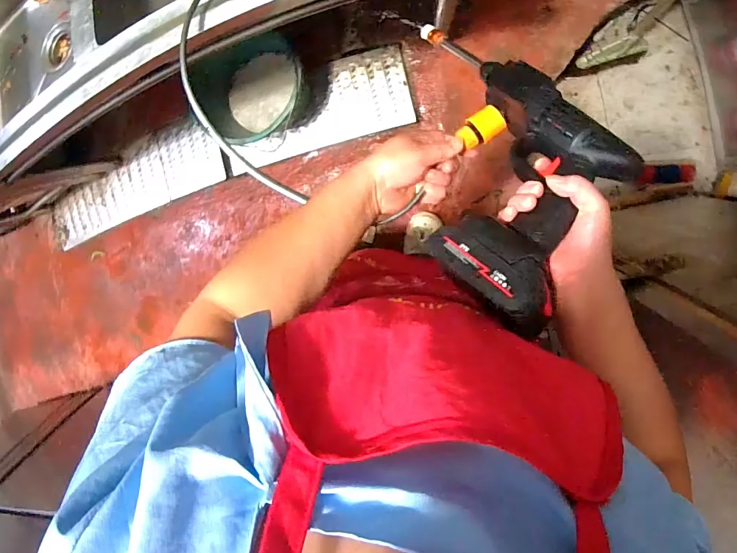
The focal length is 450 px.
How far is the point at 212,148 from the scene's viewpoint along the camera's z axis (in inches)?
50.45

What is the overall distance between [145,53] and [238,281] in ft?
1.315

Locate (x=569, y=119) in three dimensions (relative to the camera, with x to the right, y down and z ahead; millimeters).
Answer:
(185, -154, 382)

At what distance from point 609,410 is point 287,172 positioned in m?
1.145

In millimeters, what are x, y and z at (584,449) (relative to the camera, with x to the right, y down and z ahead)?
(112, 93, 208)

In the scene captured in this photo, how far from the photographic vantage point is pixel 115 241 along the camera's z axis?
4.345ft

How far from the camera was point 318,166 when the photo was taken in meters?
1.254

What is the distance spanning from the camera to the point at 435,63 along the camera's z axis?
1141 millimetres

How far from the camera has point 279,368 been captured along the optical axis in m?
0.245

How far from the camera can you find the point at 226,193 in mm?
1315

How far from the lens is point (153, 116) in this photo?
1266 millimetres

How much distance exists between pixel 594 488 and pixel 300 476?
0.477 feet

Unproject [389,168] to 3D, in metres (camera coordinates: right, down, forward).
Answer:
(0.018, -0.104, 0.431)

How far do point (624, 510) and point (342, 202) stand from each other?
336mm

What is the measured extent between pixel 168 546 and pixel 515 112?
463 mm

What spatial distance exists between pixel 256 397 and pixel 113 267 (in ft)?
4.602

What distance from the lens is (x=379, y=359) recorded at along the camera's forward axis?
0.245 metres

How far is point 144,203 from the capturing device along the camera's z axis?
4.422 ft
